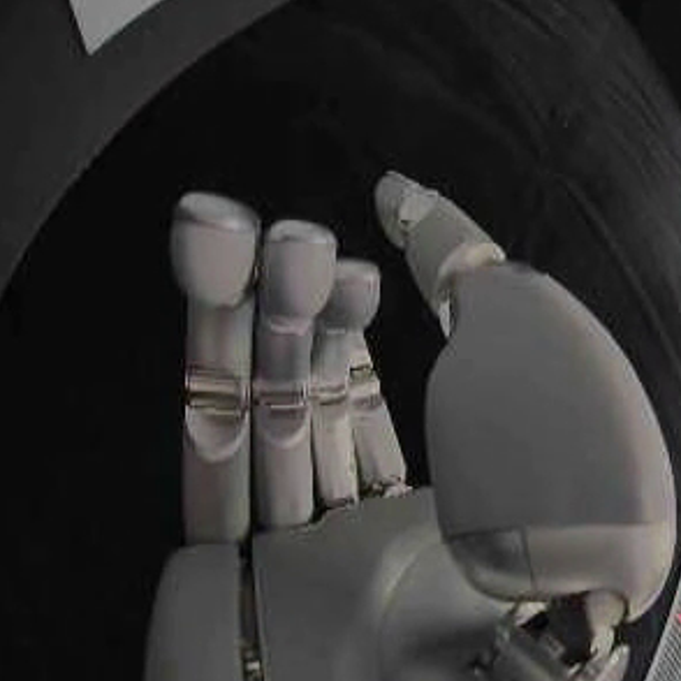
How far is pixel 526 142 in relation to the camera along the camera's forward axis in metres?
0.737

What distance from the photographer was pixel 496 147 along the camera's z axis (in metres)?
0.704

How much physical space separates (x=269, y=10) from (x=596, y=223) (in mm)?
1116

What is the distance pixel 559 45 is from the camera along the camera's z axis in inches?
33.88

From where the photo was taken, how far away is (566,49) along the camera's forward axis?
873 millimetres

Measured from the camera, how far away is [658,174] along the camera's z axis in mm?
983

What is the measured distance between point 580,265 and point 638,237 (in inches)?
20.44

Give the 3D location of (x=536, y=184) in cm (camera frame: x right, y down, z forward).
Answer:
(55.9, -36.8, 73.4)

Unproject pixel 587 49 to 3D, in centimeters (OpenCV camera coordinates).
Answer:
(115.6, -116.6, 92.2)

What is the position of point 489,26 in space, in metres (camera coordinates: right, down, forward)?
(0.464, -0.862, 0.752)

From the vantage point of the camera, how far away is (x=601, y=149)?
848 millimetres

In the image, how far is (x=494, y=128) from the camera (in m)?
0.707

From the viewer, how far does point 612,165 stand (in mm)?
861

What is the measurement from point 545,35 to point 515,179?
751mm

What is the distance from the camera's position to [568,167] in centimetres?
78.1
